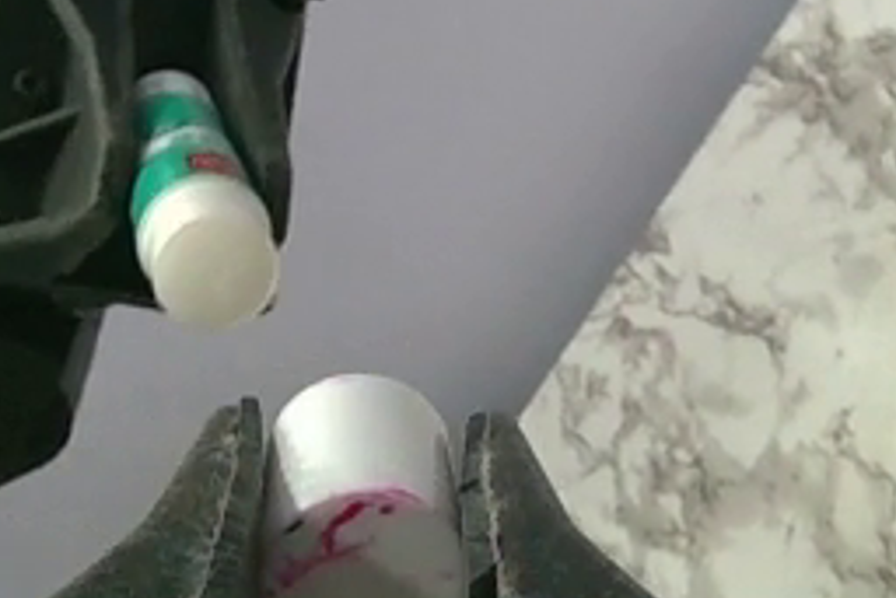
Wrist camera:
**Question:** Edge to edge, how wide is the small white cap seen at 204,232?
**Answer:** Around 0.7in.

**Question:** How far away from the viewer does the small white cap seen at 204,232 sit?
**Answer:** Around 7.4in.

